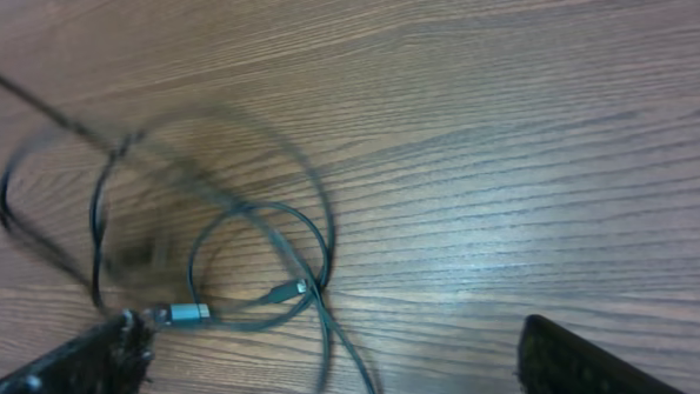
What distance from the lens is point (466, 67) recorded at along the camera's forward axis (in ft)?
0.99

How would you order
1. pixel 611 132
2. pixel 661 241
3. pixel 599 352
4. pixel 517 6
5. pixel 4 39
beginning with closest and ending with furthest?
pixel 599 352 < pixel 661 241 < pixel 611 132 < pixel 517 6 < pixel 4 39

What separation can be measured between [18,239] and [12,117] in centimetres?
16.8

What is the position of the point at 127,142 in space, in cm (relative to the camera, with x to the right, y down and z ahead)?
(-23.4, -5.7, 39.1)

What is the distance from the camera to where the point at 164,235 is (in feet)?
1.14

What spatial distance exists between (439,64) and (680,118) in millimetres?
164

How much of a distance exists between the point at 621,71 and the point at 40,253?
0.55 meters

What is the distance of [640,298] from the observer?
0.23 metres

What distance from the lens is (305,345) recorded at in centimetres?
28.6

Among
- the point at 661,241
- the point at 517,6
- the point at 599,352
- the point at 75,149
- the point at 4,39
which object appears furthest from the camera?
the point at 4,39

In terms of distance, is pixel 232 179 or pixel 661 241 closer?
pixel 661 241

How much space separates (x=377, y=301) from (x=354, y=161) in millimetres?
111

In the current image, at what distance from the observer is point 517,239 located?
26.1 cm

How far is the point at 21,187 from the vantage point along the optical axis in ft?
1.39

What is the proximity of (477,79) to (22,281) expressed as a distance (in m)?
0.49

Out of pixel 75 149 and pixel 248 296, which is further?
pixel 75 149

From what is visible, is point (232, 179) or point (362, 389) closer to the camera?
point (362, 389)

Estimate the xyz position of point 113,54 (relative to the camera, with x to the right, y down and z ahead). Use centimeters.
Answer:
(-27.6, -16.6, 43.3)

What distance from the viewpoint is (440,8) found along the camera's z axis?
320 millimetres

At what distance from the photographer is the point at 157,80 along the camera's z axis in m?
0.40

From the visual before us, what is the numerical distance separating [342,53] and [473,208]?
0.583 ft

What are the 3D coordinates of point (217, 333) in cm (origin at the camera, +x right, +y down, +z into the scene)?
(-10.9, 11.2, 31.0)

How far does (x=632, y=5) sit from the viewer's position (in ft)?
0.90
